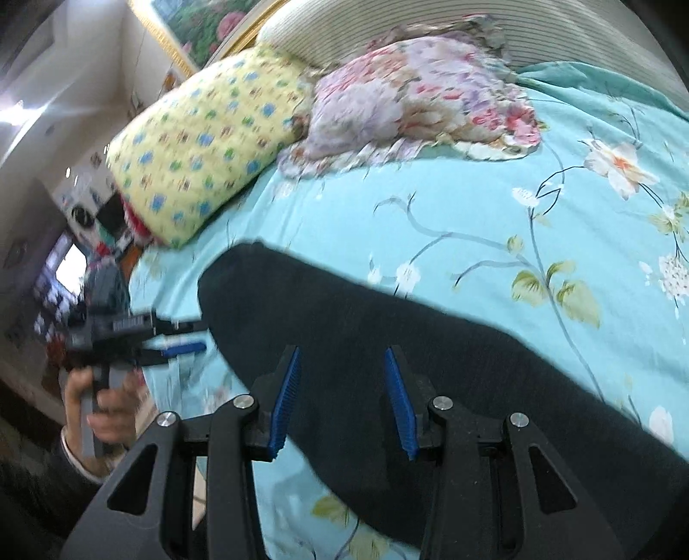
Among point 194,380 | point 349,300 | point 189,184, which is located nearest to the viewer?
point 349,300

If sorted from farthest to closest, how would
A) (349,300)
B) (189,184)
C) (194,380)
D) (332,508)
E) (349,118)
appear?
(189,184) → (349,118) → (194,380) → (349,300) → (332,508)

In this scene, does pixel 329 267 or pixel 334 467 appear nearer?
pixel 334 467

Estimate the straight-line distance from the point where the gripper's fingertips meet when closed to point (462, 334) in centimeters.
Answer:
7.9

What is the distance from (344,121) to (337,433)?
44.3 cm

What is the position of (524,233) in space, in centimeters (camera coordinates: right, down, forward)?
(16.5, -4.7, 19.6)

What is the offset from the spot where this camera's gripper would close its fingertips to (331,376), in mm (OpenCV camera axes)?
(-9, 35, 69)

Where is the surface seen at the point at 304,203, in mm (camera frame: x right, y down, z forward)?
(-60, -130, 407)

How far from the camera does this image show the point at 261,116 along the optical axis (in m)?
0.466

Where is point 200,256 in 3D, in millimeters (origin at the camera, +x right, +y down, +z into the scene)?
(-265, -52, 447)

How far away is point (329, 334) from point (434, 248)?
0.126 meters

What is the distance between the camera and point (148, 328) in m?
0.205

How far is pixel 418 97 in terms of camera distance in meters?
0.304

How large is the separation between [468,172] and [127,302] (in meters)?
0.465

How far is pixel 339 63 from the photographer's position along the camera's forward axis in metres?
0.410

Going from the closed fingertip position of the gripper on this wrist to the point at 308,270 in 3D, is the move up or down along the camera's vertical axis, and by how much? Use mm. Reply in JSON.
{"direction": "up", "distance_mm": 51}

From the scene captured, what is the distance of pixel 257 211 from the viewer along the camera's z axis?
44.1cm

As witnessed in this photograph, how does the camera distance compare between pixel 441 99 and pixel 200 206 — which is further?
pixel 200 206

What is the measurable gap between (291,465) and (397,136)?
43.5cm

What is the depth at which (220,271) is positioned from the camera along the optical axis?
0.335m

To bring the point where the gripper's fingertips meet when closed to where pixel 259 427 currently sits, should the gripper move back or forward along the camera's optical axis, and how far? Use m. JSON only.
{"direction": "back", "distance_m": 0.059}

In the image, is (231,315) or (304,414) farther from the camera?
(231,315)

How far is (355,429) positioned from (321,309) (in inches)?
4.21

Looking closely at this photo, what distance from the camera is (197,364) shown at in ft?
0.976

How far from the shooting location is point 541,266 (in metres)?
0.171

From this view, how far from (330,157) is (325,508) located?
493mm

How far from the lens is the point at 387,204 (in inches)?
12.19
